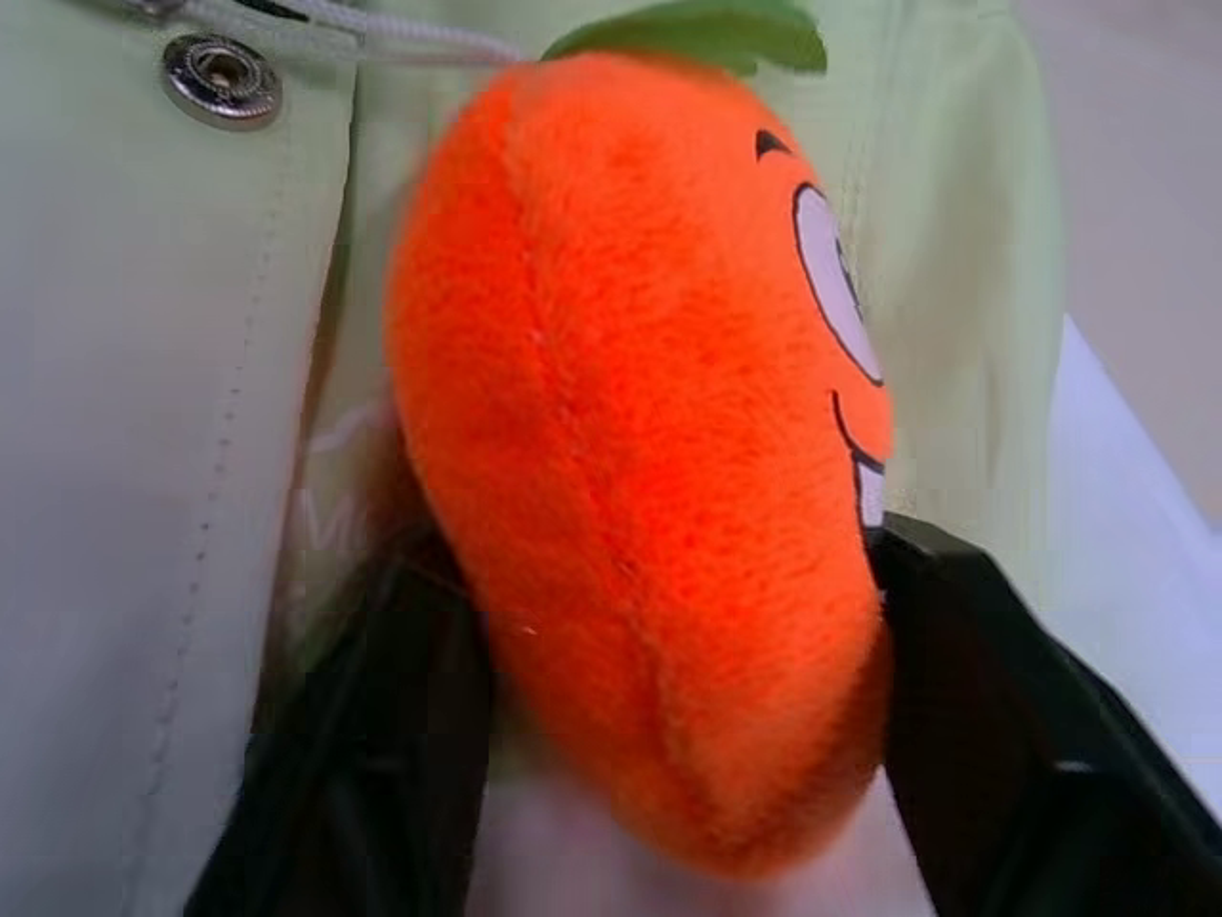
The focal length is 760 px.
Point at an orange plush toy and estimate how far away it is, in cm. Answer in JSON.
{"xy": [642, 396], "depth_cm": 6.7}
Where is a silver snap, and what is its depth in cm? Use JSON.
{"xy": [214, 77], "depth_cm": 8.9}
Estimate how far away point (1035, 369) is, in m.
0.130
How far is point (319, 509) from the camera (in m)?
0.080
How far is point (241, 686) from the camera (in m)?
0.071
